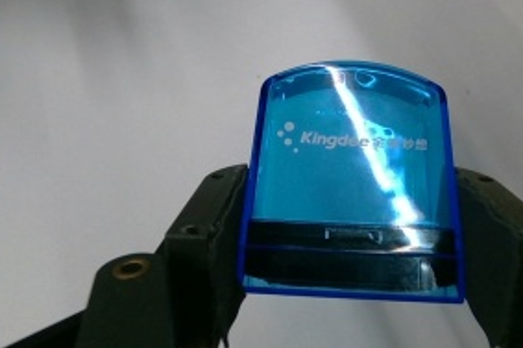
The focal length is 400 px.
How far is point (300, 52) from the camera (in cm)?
21.6
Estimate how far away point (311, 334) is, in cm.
16.1
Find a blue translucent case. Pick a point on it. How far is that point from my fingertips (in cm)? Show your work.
Where the fingertips would meet: at (338, 188), depth: about 11.2 cm
Blue translucent case: at (352, 234), depth: about 8.2 cm
Ahead = object depth - fingertip depth = 8.2 - 11.2 = -3.0 cm
Right of the fingertips: about 0.1 cm
Down from the fingertips: about 0.8 cm
Distance = sqrt(ahead^2 + right^2 + down^2) = sqrt((-3.0)^2 + 0.1^2 + 0.8^2) = 3.1 cm
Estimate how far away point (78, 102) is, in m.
0.229
